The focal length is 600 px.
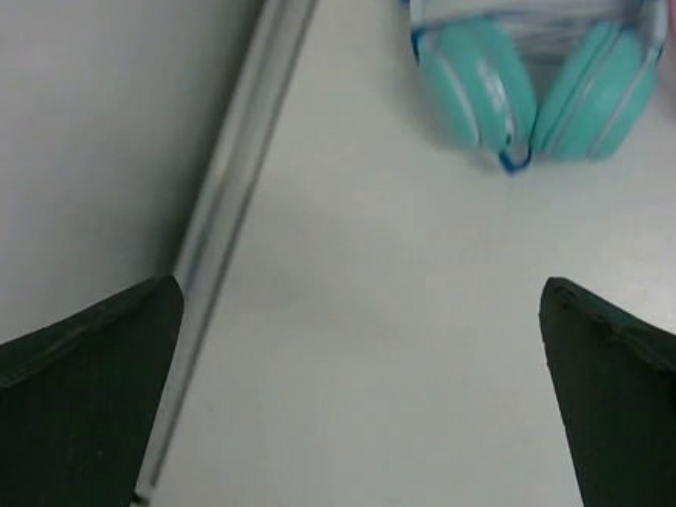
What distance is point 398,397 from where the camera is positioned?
424 mm

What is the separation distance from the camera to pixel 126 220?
49.3cm

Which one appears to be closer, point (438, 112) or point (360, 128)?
point (438, 112)

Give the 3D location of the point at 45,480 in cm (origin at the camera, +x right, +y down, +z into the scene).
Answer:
(-4.5, 3.5, 9.7)

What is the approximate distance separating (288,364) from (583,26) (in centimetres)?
31.4

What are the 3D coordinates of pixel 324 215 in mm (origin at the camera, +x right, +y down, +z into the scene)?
(-9, -28, 441)

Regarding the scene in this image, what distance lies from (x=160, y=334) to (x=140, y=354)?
0.45 inches

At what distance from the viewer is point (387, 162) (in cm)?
43.1

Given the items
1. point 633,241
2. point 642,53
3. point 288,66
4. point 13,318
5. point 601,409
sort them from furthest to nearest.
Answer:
point 288,66
point 13,318
point 633,241
point 642,53
point 601,409

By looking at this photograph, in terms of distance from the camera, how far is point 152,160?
498 millimetres

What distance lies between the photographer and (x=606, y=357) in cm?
10.4

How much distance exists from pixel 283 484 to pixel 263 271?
0.154 metres

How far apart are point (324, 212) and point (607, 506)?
1.143 feet

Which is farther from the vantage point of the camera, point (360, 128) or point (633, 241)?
point (360, 128)

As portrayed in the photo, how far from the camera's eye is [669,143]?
386mm

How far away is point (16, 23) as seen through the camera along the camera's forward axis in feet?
1.116

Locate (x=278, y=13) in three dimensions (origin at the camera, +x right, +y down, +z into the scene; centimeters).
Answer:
(-4.7, -19.1, 47.2)

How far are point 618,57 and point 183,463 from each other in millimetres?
405

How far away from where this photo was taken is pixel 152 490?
0.470 metres

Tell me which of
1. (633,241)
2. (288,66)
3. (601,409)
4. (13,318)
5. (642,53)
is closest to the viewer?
(601,409)

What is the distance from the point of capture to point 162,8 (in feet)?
1.461

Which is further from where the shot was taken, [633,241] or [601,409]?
[633,241]

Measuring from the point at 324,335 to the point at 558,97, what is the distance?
227 millimetres
